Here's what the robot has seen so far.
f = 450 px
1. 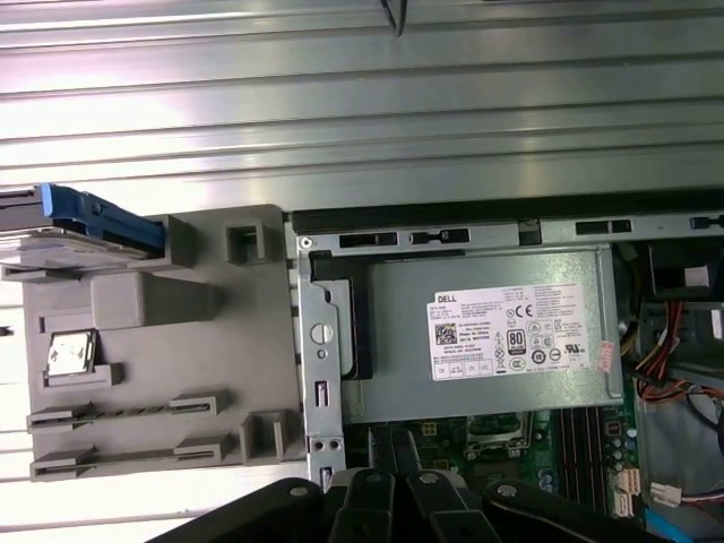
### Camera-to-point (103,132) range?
37.8 cm.

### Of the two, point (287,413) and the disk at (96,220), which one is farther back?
Point (287,413).

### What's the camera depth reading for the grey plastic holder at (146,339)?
36.3 cm.

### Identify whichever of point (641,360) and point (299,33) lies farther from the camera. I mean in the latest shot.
Point (299,33).

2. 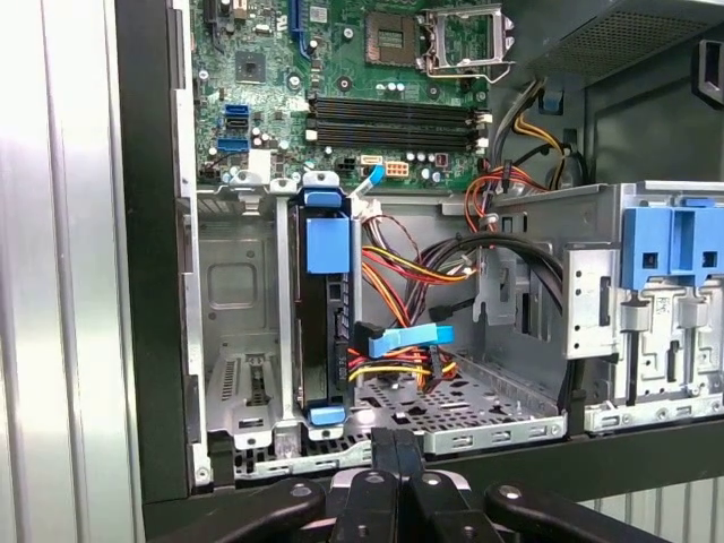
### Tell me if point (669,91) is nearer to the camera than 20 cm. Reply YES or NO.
NO.

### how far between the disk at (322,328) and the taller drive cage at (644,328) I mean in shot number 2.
18.2 cm.

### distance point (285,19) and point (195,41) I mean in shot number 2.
6.9 cm.

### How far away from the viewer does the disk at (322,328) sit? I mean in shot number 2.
22.0 cm.

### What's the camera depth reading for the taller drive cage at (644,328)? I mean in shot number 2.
25.1 cm.

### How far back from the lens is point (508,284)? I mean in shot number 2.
35.0 cm.

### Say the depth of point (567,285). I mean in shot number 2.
24.4 cm.

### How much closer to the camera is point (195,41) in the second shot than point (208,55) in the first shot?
6.2 cm.

